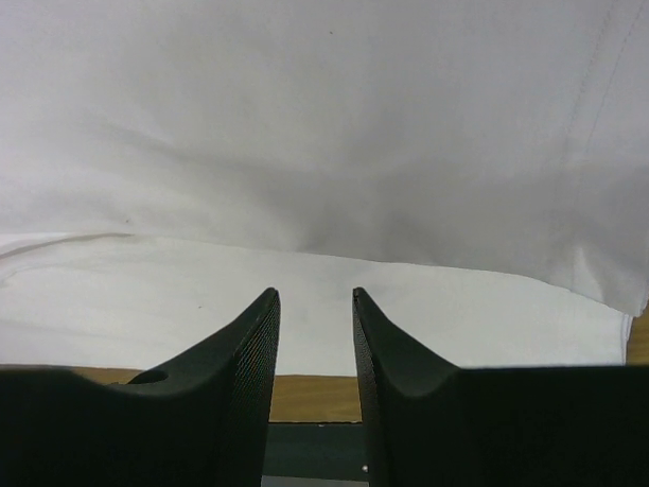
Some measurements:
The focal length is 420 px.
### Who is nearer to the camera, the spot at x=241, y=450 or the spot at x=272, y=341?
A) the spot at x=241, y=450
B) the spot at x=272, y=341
A

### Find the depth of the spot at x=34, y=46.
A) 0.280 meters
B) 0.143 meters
B

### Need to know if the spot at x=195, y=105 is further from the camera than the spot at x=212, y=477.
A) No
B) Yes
B

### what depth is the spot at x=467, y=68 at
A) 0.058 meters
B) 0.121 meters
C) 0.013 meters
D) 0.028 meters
B

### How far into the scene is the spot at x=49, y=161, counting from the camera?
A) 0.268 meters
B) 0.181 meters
B

